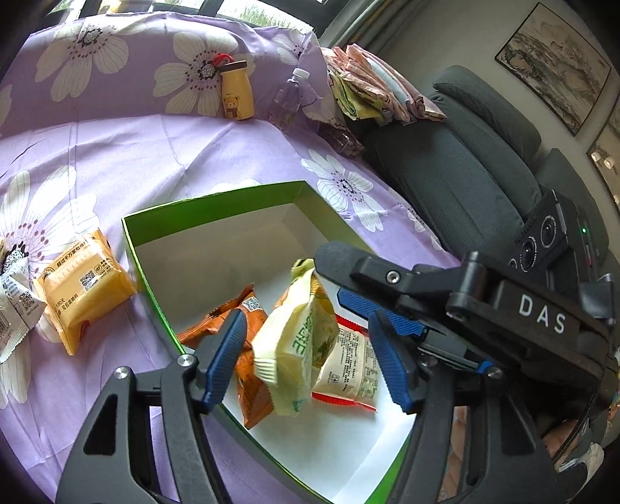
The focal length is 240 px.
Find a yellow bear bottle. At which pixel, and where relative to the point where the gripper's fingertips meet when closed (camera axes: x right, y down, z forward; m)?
[236, 91], offset (-0.155, -0.379, 0.272)

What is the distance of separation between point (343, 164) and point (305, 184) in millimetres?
383

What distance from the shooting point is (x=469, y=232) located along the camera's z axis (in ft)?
2.081

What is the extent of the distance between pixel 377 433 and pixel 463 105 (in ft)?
3.690

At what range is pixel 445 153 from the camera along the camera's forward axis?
2.245 ft

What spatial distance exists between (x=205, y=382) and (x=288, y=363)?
3.9cm

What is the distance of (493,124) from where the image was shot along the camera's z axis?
0.654 m

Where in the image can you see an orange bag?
[256, 321]

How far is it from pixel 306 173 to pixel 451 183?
53.7 cm

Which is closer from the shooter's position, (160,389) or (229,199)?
(160,389)

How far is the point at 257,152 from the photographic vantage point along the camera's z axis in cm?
38.5

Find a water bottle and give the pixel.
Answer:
[289, 97]

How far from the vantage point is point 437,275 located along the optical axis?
68 millimetres

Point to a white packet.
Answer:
[16, 310]

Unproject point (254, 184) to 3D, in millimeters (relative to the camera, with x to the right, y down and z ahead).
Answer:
(-80, -101, 328)

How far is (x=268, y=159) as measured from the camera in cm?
39.1

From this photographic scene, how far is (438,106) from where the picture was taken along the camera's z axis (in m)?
0.742

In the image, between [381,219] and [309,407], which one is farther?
[381,219]

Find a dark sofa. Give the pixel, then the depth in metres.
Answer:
(465, 163), 0.667 metres

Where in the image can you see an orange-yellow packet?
(83, 283)

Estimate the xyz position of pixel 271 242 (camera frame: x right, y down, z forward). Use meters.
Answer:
(-0.046, -0.013, 0.278)

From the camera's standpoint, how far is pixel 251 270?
0.239 m

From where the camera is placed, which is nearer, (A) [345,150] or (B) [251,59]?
(B) [251,59]
